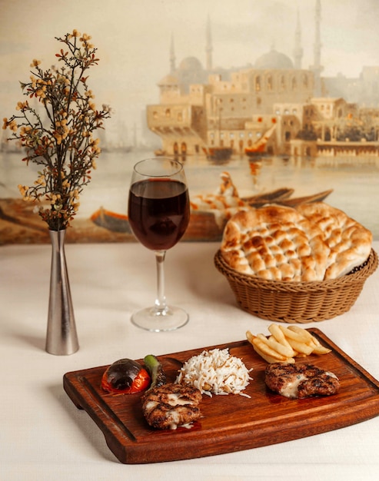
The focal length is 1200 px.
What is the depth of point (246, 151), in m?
1.734
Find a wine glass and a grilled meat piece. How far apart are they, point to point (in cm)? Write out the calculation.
Wine glass: pixel (158, 229), depth ≈ 143.3 cm
Grilled meat piece: pixel (300, 380), depth ≈ 128.7 cm
Gap across the image ≈ 22.7 cm
Depth gap = 143.3 − 128.7 = 14.6 cm
Total distance = √(gap across the image² + depth gap²) = √(22.7² + 14.6²) = 27.0 cm
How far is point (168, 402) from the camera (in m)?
1.244
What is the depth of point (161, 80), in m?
1.695
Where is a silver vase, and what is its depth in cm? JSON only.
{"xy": [60, 303], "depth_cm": 140.8}
